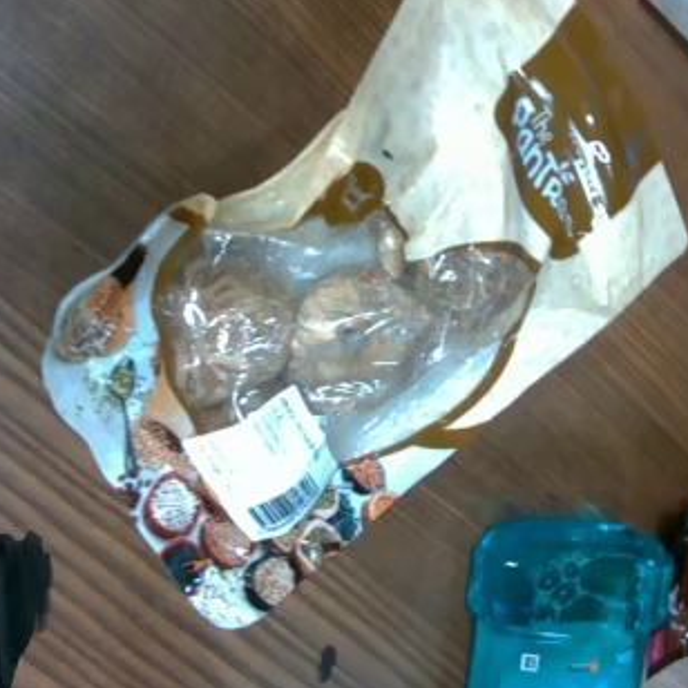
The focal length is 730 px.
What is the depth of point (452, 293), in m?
0.23
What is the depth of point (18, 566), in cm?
9.3
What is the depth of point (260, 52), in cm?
24.0
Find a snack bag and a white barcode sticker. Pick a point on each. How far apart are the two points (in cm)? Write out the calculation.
Snack bag: at (331, 313), depth ~ 21.6 cm
White barcode sticker: at (266, 465), depth ~ 22.3 cm
Offset in the image plane ~ 5.1 cm
Depth offset = 22.3 - 21.6 = 0.7 cm
Total distance = sqrt(offset in the image plane**2 + depth offset**2) = sqrt(5.1**2 + 0.7**2) = 5.1 cm
